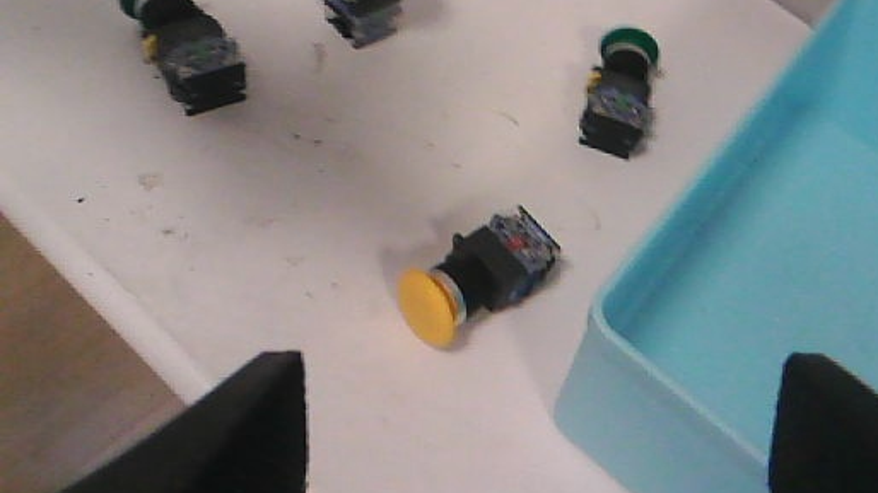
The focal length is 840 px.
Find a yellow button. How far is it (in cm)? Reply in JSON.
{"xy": [427, 306], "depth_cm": 39.3}
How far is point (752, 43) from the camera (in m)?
0.602
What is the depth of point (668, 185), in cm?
51.0
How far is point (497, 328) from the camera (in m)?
0.423
